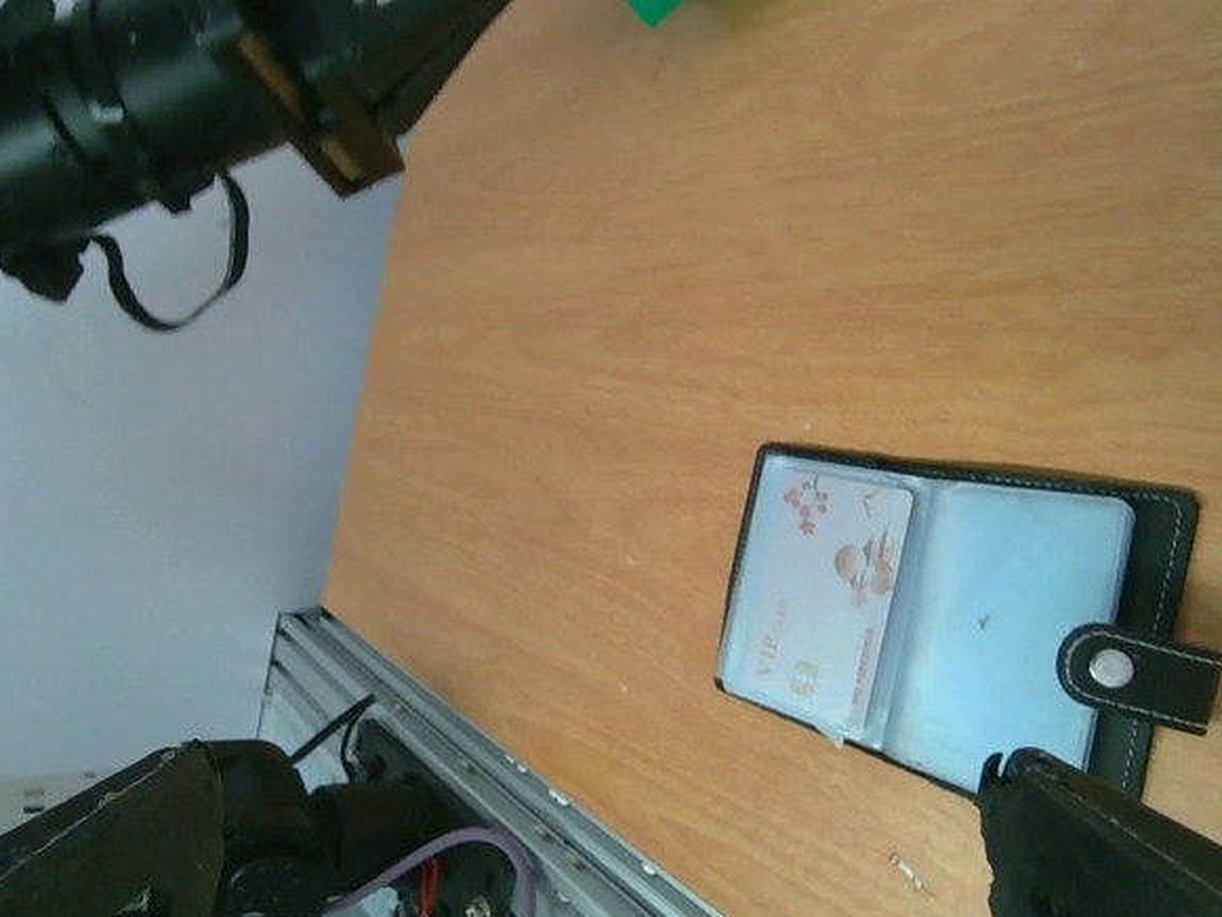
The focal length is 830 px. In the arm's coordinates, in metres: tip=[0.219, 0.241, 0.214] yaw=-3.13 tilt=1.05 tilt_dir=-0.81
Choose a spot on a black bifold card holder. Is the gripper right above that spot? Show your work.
Black bifold card holder: pixel (943, 615)
Spot straight below the gripper: (1181, 737)
Error right in the picture ≈ -0.060 m
Error up in the picture ≈ 0.037 m
Picture right, in the arm's axes = (cos(yaw), sin(yaw)) = (cos(-3.13), sin(-3.13)) = (-1.000, -0.012)
Picture up, in the arm's axes = (-sin(yaw), cos(yaw)) = (0.012, -1.000)
Move = error right × picture right + error up × picture up = -0.060 × (-1.000, -0.012) + 0.037 × (0.012, -1.000) = (0.060, -0.036) m
Goal = tip + move = (0.219, 0.241) + (0.060, -0.036) = (0.279, 0.205) m
Distance to move = √(0.060² + (-0.036)²) = 0.070 m
Lined up (within 0.02 m)? 0.070 ≥ 0.02, so no
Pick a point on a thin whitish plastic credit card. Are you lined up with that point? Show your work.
Thin whitish plastic credit card: pixel (821, 562)
Spot straight below the gripper: (1181, 737)
Error right in the picture ≈ -0.104 m
Error up in the picture ≈ 0.059 m
Picture right, in the arm's axes = (cos(yaw), sin(yaw)) = (cos(-3.13), sin(-3.13)) = (-1.000, -0.012)
Picture up, in the arm's axes = (-sin(yaw), cos(yaw)) = (0.012, -1.000)
Move = error right × picture right + error up × picture up = -0.104 × (-1.000, -0.012) + 0.059 × (0.012, -1.000) = (0.105, -0.058) m
Goal = tip + move = (0.219, 0.241) + (0.105, -0.058) = (0.324, 0.183) m
Distance to move = √(0.105² + (-0.058)²) = 0.120 m
Lined up (within 0.02 m)? 0.120 ≥ 0.02, so no
